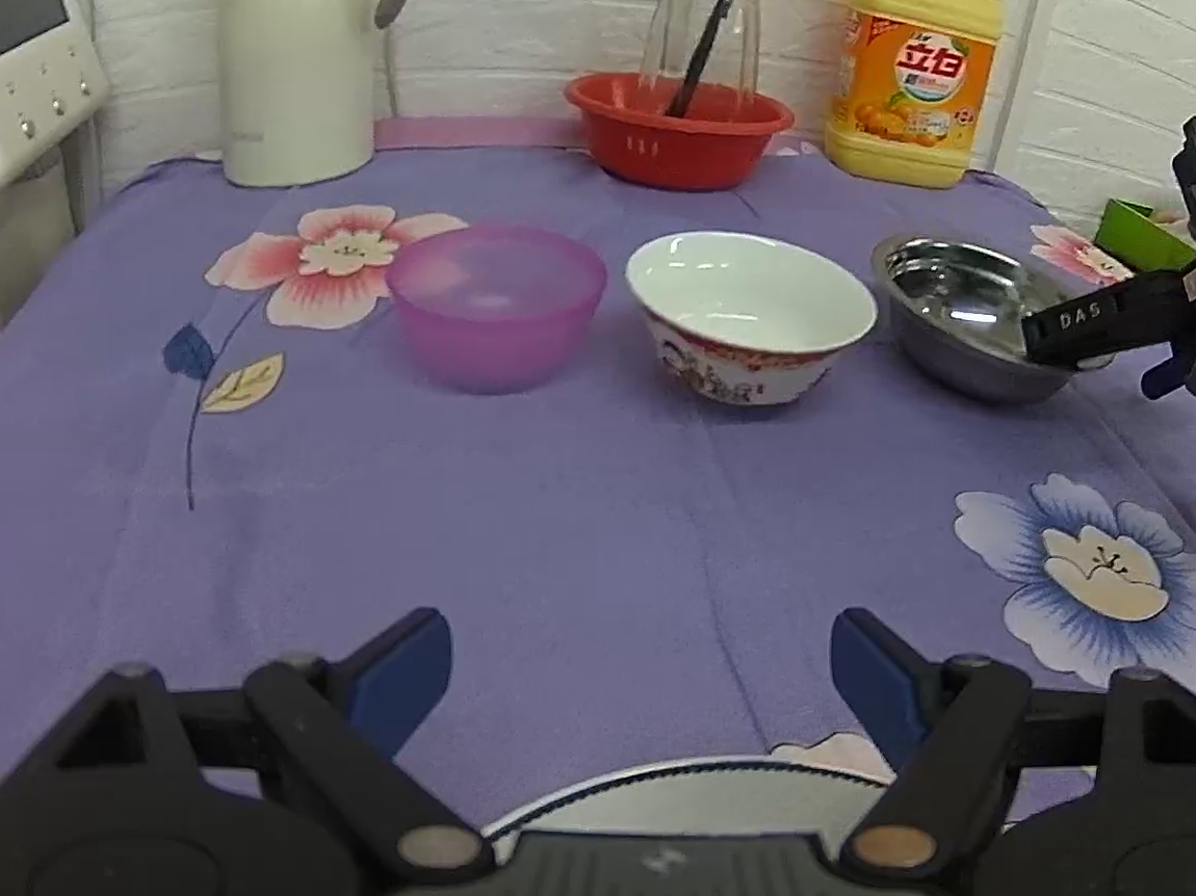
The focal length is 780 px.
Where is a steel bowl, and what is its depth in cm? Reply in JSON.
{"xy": [967, 340], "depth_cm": 36.0}
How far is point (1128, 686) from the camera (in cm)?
8.5
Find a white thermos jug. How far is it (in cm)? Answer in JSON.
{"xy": [303, 17], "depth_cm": 44.9}
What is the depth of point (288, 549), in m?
0.25
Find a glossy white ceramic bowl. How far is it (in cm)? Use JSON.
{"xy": [748, 316], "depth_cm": 38.6}
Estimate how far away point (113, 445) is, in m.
0.27
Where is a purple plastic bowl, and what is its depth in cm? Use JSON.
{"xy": [465, 284], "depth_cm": 36.8}
